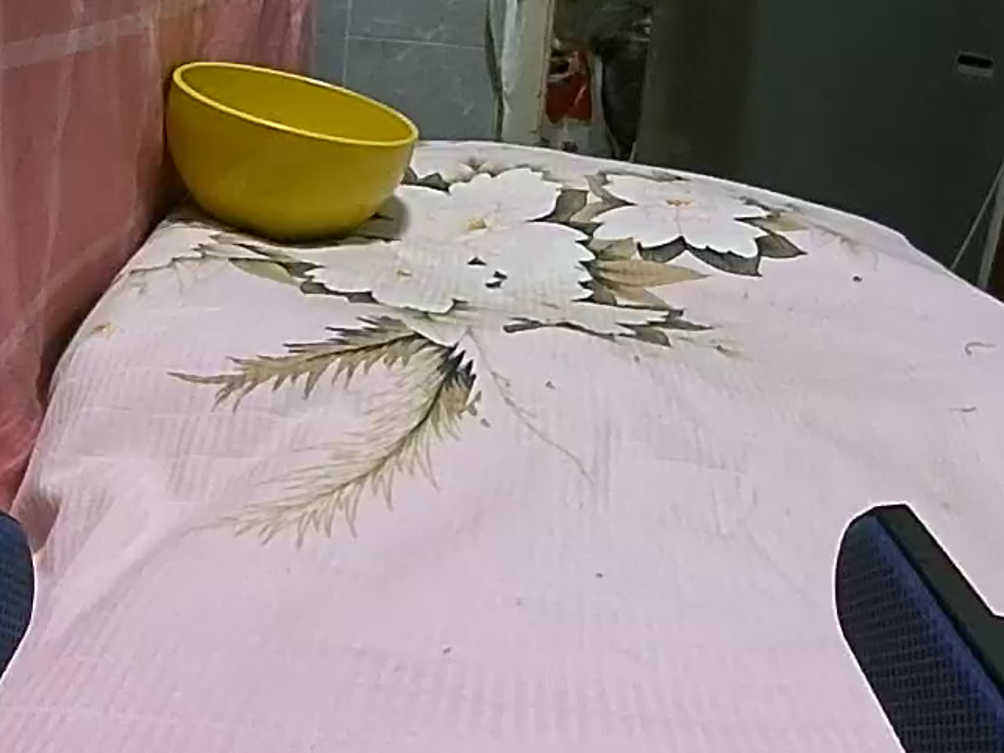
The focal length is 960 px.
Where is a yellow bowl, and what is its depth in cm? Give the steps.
Position in the image: (283, 157)
Endpoints: (166, 122), (393, 187)
Size in pixels = √((393 − 166)² + (187 − 122)²) = 236 px
Real size ≈ 12.2 cm
Distance = focal length × real size / size in pixels = 960 × 12.2 / 236 = 49.6 cm
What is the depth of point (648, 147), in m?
1.78
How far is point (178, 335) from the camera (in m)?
0.36
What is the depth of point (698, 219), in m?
0.54
